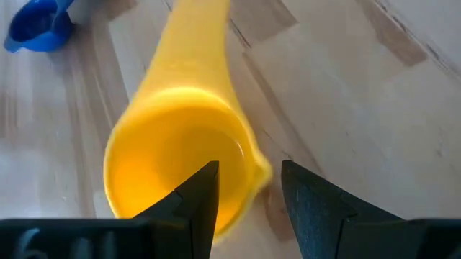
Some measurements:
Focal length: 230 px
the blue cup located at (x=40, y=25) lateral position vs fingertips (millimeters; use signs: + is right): -187
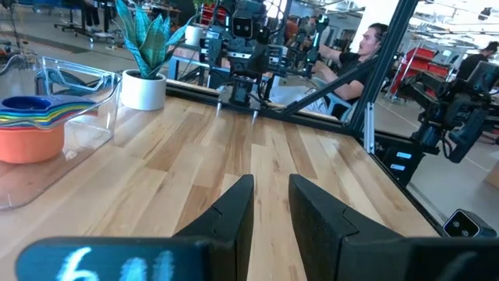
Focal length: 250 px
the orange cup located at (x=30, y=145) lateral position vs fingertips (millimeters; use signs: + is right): -299
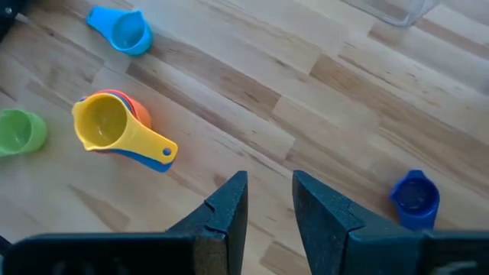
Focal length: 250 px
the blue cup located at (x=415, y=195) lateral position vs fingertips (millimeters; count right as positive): +203
